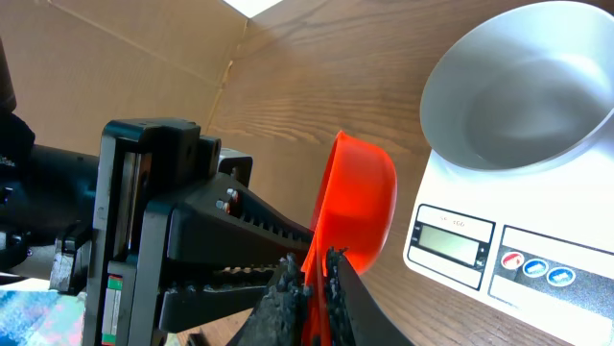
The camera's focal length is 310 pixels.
distance from fingertips to the white scale located at (510, 240) = 8 inches
jaw tip to the blue button located at (561, 275) distance = 8 inches
